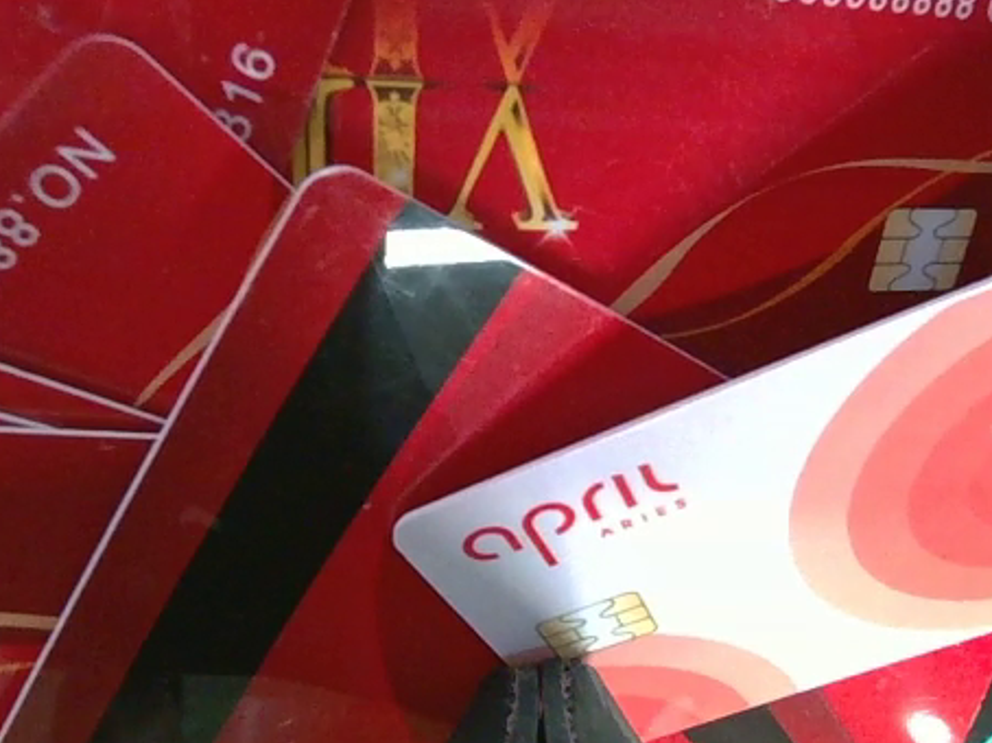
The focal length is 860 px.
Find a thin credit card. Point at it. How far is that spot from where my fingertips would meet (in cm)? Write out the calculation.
Where the fingertips would meet: pixel (540, 715), depth: about 9.5 cm
Thin credit card: pixel (81, 254), depth: about 5.9 cm
Forward = object depth - fingertip depth = 5.9 - 9.5 = -3.6 cm
Right of the fingertips: about -3.2 cm
Down from the fingertips: about -4.5 cm
Straight-line distance = sqrt(forward^2 + right^2 + down^2) = sqrt((-3.6)^2 + (-3.2)^2 + (-4.5)^2) = 6.6 cm
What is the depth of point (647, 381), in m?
0.07
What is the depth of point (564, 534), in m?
0.08
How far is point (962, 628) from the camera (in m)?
0.10
